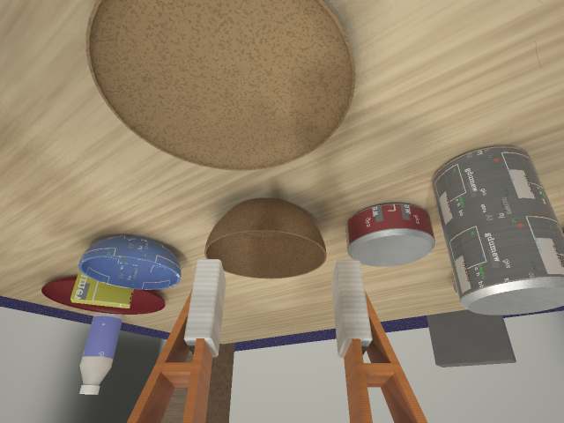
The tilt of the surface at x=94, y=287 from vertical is 0°.
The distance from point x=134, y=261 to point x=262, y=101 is 12.4 inches.
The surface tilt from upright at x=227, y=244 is 28°.
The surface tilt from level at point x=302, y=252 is 66°.
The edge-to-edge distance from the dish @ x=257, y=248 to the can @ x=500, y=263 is 4.0 inches.
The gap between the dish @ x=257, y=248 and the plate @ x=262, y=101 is 1.7 inches.
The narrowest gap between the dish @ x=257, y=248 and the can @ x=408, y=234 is 1.0 inches.
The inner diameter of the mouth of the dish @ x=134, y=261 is 4.2 inches.
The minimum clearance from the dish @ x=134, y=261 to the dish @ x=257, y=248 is 2.7 inches.
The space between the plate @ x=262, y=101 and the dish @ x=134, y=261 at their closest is 6.4 inches.
